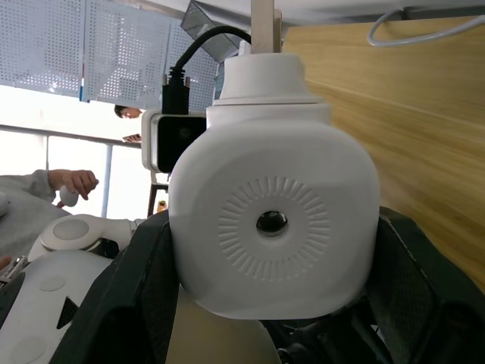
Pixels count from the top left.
What gripper opening do I need for the heater?
approximately 5.4 cm
If you measured from the camera, would the person or the heater be closer?
the heater
The heater and the person: distance?
approximately 108.6 cm
